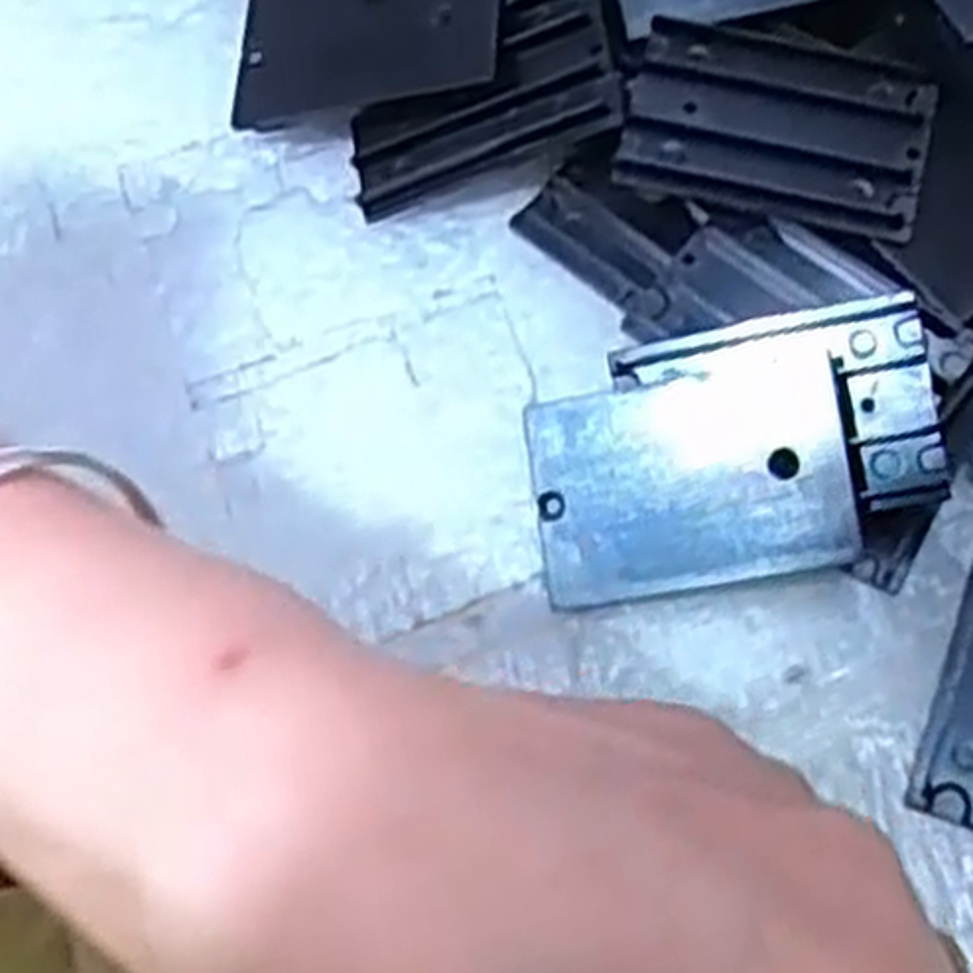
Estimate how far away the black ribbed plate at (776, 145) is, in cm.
28.1
